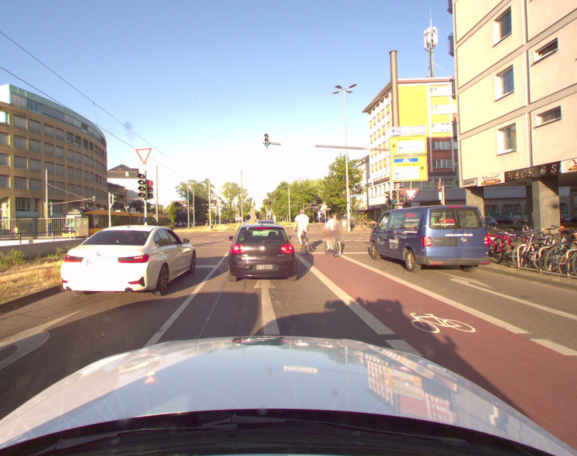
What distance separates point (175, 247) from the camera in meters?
7.37

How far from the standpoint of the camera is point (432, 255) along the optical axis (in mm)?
9098

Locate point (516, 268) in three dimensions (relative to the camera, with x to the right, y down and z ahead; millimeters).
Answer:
(6270, 1097, 9725)

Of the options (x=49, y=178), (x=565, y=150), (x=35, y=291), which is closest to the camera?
(x=35, y=291)

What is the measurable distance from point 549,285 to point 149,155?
1397cm

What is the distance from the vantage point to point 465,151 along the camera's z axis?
2007 centimetres

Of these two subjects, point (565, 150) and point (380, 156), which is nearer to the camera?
point (565, 150)

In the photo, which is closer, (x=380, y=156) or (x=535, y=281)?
(x=535, y=281)

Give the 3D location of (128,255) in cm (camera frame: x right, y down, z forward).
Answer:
(-294, 50, 551)

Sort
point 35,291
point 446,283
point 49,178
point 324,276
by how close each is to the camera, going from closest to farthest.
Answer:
1. point 35,291
2. point 446,283
3. point 324,276
4. point 49,178

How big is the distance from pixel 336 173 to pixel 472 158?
45.2 metres

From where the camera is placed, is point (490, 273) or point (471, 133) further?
point (471, 133)

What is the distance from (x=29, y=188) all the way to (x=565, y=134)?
6812cm

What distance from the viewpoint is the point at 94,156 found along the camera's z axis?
231 feet

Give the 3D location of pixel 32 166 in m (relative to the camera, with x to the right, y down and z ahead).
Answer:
(-45.91, -10.79, 51.79)

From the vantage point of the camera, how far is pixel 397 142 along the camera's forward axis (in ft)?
64.6

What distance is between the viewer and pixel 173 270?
710cm

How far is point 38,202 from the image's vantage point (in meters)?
53.2

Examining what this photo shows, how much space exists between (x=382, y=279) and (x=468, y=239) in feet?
8.90

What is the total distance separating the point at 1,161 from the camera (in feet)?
154

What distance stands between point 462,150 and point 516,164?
14.3 feet

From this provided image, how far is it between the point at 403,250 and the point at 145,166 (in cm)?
1080

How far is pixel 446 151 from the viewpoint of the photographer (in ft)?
169
